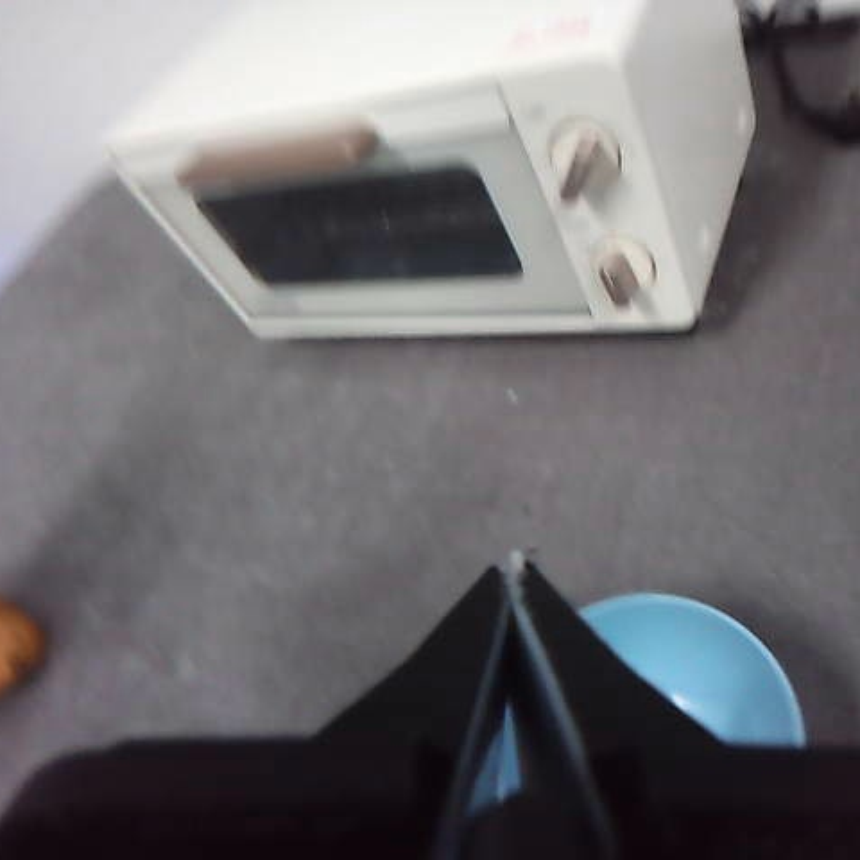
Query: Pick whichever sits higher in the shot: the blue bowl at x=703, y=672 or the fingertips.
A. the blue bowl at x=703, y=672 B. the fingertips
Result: B
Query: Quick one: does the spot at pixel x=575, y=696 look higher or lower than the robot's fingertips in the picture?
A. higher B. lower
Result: B
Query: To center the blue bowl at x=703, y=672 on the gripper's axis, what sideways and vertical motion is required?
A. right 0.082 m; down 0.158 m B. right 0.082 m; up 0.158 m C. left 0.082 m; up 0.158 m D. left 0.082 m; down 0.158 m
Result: A
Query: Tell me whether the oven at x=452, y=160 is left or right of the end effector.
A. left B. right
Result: A
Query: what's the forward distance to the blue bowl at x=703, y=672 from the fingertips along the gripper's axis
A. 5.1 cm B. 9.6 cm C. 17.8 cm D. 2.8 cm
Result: C
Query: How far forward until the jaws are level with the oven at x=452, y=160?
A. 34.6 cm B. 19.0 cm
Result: A
